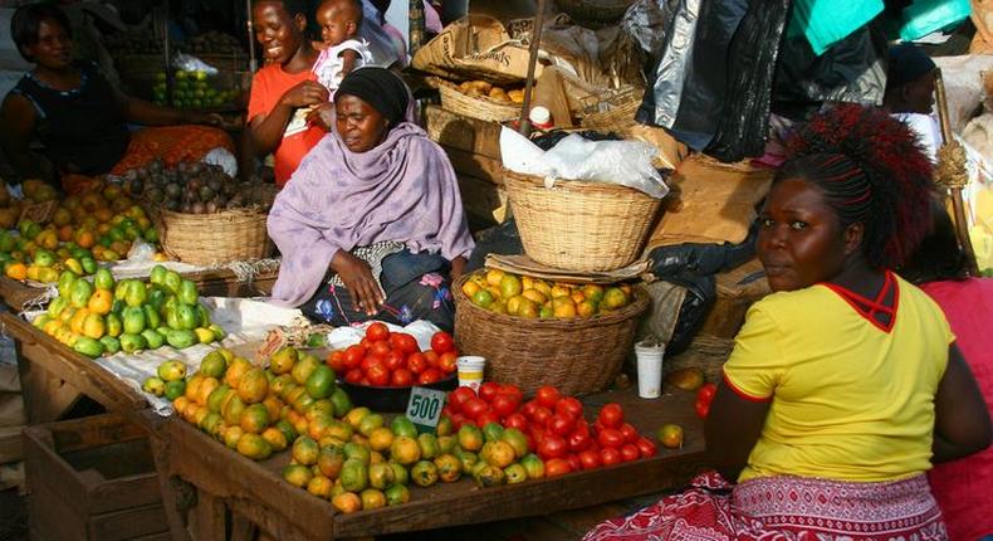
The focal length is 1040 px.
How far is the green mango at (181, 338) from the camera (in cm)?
427.3
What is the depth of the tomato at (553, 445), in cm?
321.9
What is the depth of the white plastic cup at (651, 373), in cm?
398.2
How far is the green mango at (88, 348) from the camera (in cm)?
410.9
